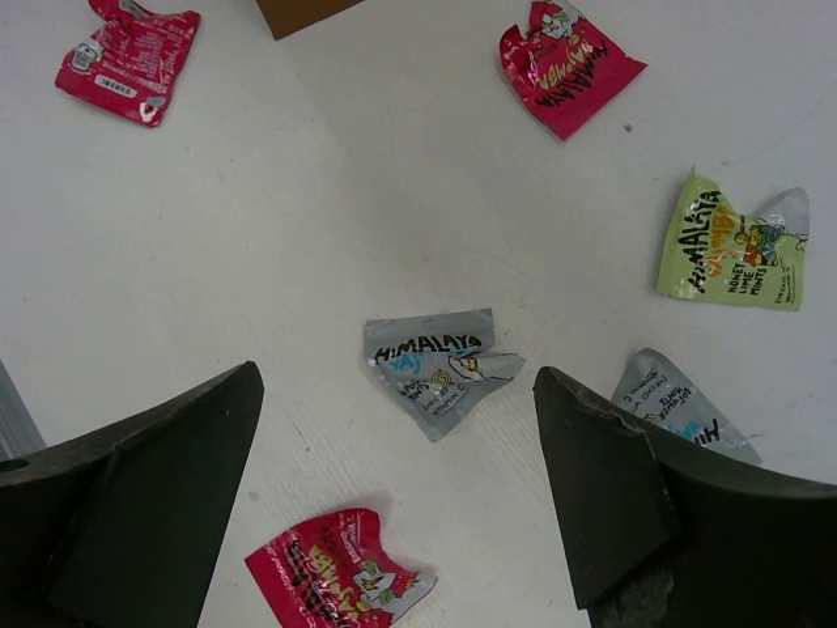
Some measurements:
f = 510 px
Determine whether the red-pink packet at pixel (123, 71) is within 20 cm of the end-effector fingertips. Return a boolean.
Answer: false
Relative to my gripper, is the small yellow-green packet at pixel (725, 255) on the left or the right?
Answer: right
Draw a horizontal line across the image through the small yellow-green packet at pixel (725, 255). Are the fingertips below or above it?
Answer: below
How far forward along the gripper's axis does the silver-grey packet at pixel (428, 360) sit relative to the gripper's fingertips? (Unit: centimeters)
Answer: 10.8
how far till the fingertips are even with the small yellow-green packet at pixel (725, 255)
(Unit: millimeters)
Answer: 175
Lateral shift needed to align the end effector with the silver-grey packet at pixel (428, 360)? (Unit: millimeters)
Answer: right by 12
